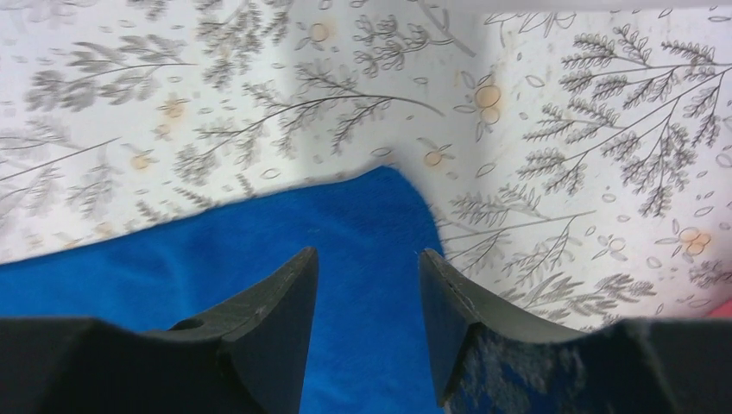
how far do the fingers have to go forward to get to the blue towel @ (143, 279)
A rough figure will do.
Approximately 4 centimeters
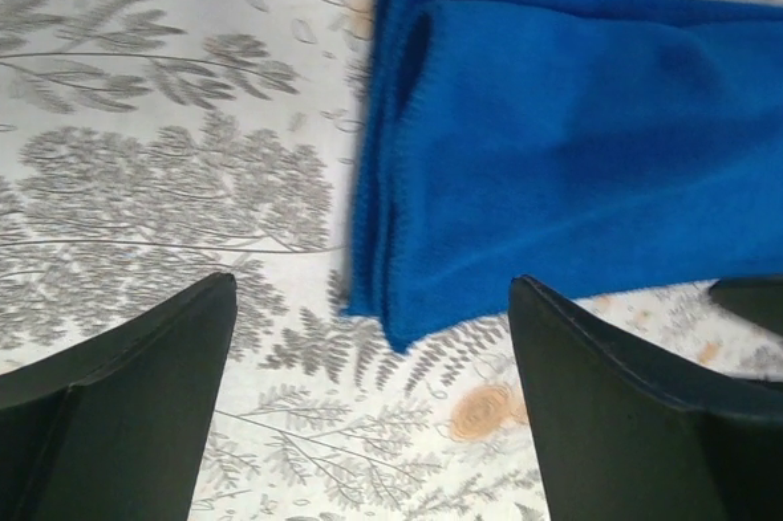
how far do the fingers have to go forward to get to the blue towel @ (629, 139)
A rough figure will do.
Approximately 11 centimeters
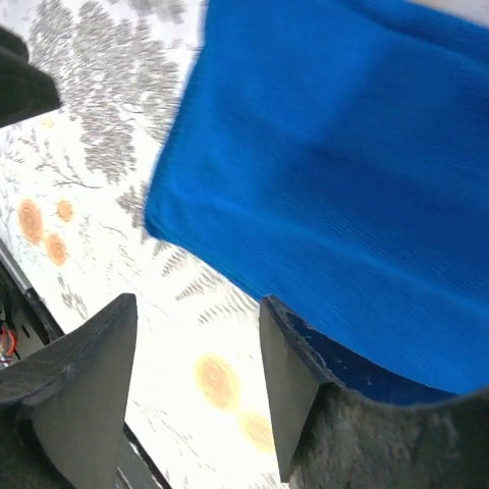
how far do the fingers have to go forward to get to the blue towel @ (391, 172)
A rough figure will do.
Approximately 6 centimeters
